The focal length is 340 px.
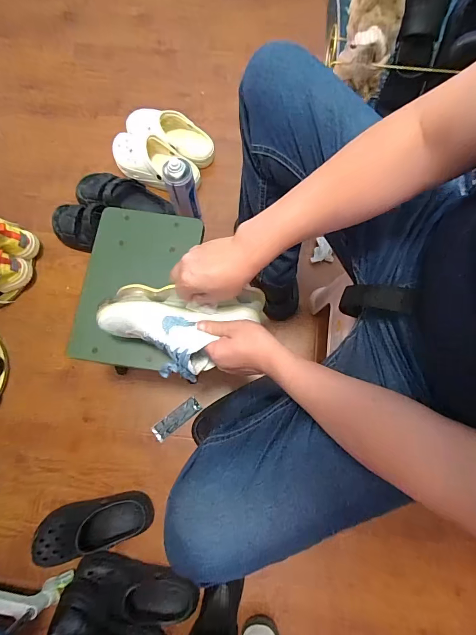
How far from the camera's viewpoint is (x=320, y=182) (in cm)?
36.8

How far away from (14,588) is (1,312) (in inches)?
24.42

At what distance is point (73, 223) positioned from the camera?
87.5cm

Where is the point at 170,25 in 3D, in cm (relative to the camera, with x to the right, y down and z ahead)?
(-21.8, -94.2, 109.9)

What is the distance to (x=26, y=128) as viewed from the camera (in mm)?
1032

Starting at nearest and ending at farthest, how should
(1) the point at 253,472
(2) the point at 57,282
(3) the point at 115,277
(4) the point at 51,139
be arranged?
1. (1) the point at 253,472
2. (3) the point at 115,277
3. (2) the point at 57,282
4. (4) the point at 51,139

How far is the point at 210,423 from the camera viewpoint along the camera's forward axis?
750 mm

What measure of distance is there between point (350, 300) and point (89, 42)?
4.037ft

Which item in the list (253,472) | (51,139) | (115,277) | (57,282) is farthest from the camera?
(51,139)

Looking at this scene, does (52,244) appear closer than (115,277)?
No

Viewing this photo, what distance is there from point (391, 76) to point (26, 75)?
108.5 centimetres

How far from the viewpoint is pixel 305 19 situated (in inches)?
45.04

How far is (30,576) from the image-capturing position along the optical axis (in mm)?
743

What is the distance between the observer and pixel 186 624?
70.4cm

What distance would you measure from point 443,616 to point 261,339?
31.61 inches

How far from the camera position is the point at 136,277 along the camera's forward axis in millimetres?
650

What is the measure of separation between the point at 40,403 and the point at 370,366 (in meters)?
0.767

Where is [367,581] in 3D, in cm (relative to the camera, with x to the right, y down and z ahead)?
(29.5, 60.1, 77.6)

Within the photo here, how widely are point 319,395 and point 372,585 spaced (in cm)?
67.1

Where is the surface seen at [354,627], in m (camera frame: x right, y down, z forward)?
(0.256, 0.682, 0.751)

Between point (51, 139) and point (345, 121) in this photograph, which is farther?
point (51, 139)

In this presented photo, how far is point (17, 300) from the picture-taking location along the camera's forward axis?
88.0 cm

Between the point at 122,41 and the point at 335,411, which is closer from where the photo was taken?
the point at 335,411
